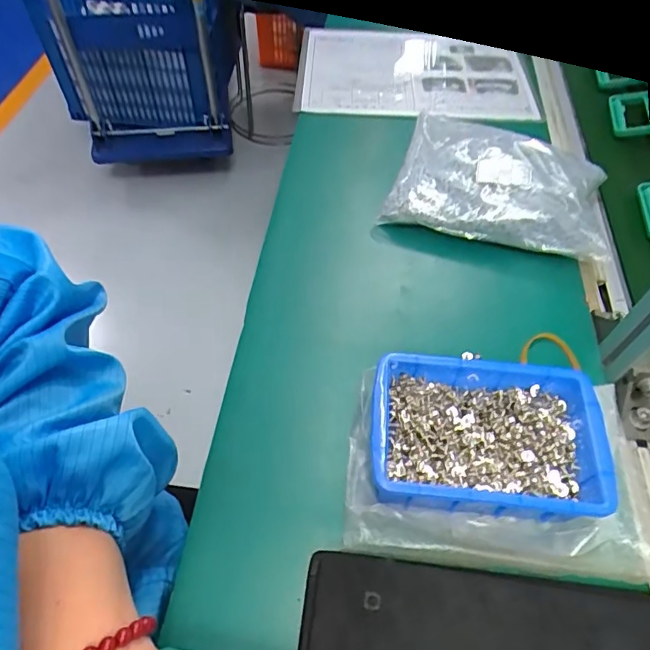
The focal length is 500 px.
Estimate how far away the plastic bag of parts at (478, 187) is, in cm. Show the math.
Edges: (381, 208), (607, 249)
Physical size ~ 23.9 cm
Size in the image = sqrt((607 - 381)**2 + (249 - 208)**2) = 230 px
Depth = focal length * physical size / size in the image = 500 * 23.9 / 230 = 52.0 cm
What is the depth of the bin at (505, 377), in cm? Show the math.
Edges: (369, 432), (611, 454)
Physical size ~ 16.7 cm
Size in the image = sqrt((611 - 369)**2 + (454 - 432)**2) = 243 px
Depth = focal length * physical size / size in the image = 500 * 16.7 / 243 = 34.4 cm
